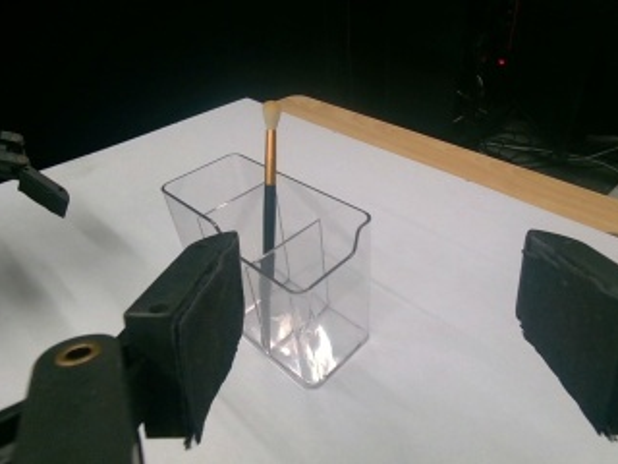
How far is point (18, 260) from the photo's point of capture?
39.6 cm

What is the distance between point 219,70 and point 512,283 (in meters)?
1.061

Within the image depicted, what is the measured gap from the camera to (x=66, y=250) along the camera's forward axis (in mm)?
403

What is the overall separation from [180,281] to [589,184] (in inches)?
72.23

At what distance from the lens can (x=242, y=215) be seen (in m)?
0.278

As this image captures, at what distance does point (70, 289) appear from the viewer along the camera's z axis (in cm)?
36.0

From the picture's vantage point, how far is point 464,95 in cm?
170.5

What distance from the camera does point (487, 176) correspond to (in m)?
0.474

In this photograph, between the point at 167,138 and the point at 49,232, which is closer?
the point at 49,232

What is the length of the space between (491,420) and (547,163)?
1.739 meters

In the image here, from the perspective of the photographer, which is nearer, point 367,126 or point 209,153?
point 209,153

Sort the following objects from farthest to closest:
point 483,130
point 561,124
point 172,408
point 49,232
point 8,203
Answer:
point 483,130 > point 561,124 > point 8,203 > point 49,232 > point 172,408

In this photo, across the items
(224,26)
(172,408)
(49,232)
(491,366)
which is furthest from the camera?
(224,26)

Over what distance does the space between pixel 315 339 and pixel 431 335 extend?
0.095 metres

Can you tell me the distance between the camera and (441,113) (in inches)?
63.92

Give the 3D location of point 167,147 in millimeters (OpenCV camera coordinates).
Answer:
(-184, -110, 567)

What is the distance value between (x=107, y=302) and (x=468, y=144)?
5.812ft

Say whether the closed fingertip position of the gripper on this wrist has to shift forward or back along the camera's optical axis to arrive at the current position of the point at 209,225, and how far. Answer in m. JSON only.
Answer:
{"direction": "forward", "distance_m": 0.133}

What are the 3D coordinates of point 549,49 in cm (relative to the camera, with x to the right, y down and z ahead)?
(92.4, -70.2, 153.1)

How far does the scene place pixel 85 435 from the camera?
4.7 cm

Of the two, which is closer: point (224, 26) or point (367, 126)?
point (367, 126)

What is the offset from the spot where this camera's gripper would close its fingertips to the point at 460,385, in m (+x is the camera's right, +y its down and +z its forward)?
(0.077, 0.090, 0.144)

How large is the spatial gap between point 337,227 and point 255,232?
6.5cm

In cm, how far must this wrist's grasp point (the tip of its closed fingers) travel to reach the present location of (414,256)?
25.2

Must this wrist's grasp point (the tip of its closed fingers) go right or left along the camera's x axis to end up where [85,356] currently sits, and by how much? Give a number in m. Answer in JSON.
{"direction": "left", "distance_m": 0.050}

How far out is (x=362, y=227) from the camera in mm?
225

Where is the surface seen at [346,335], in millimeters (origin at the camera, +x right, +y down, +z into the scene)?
(24, 65, 265)
